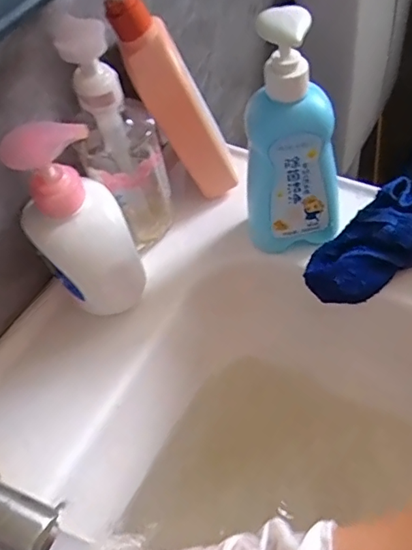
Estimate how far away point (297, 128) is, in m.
0.385
